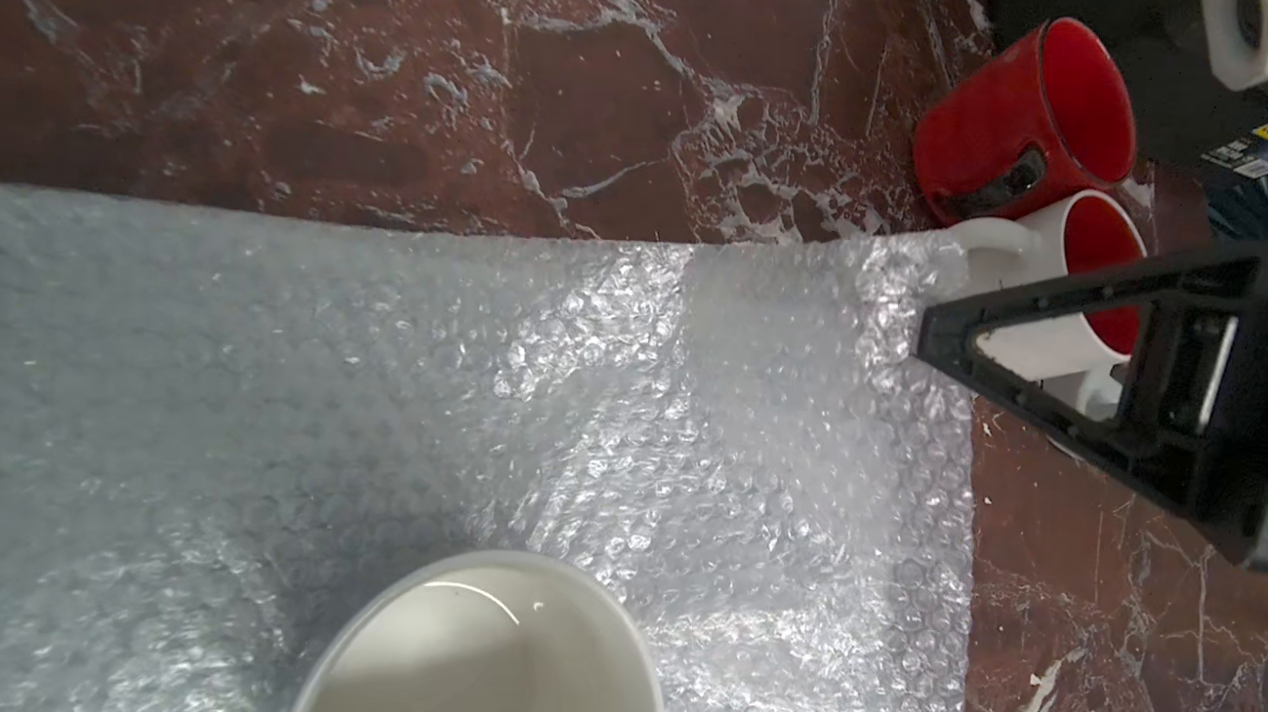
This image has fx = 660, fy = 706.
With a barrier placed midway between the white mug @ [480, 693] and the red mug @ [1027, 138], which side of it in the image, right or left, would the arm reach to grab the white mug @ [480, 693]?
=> left
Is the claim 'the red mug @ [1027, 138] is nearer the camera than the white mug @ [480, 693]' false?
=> yes
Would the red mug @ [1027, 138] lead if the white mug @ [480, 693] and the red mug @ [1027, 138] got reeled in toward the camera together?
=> no
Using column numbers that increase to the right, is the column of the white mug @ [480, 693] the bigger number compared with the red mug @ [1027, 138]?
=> no
